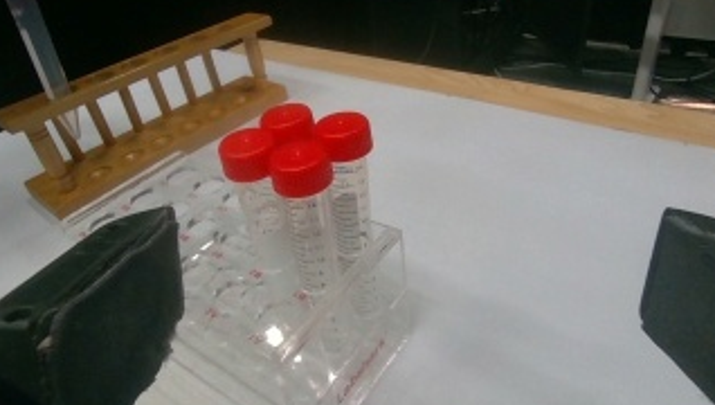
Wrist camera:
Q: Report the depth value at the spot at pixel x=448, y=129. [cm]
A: 41.8 cm
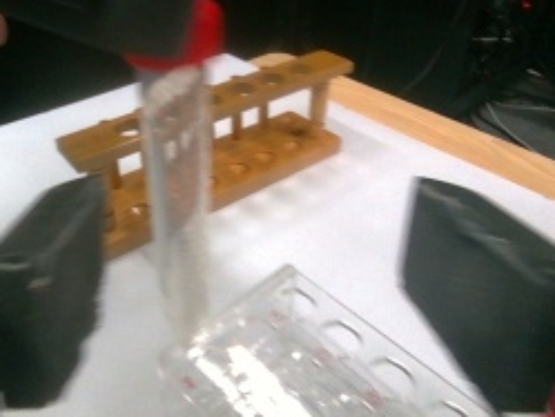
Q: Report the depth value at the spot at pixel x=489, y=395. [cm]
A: 8.3 cm
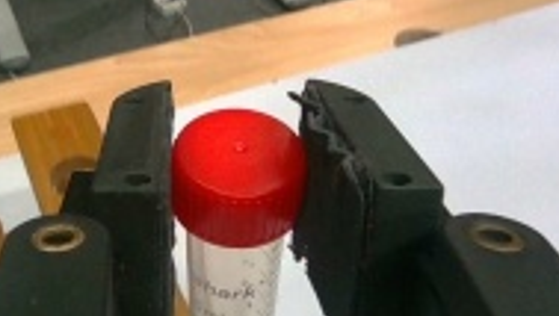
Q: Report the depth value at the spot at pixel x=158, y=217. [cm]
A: 7.2 cm
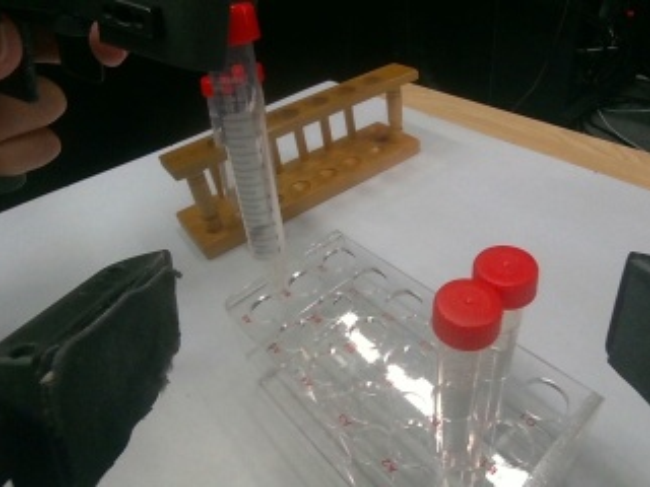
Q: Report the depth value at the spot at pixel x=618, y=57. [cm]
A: 162.4 cm
